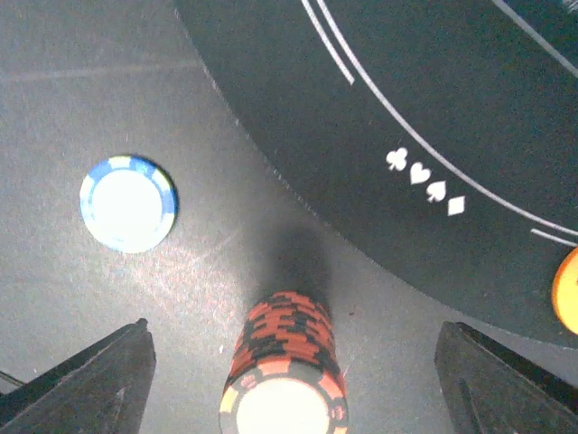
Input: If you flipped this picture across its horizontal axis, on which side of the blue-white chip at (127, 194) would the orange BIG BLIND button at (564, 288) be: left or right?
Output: Right
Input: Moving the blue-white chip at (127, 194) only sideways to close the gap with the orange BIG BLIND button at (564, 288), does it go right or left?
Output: Right
